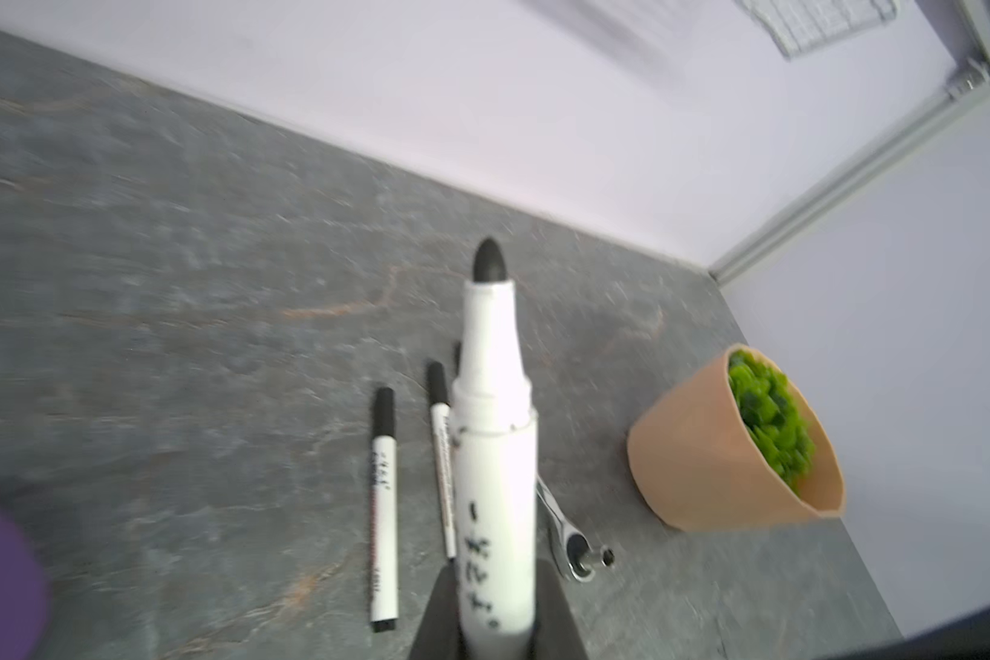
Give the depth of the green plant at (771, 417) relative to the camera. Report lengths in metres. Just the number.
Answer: 0.318
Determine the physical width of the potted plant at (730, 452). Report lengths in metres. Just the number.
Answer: 0.163
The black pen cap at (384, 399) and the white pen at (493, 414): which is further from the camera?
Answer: black pen cap
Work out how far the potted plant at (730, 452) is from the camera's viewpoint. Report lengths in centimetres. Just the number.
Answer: 29.8
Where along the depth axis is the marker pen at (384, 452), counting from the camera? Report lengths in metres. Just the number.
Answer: 0.267
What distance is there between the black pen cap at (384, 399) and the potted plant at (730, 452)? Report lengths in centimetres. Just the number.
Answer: 25.3
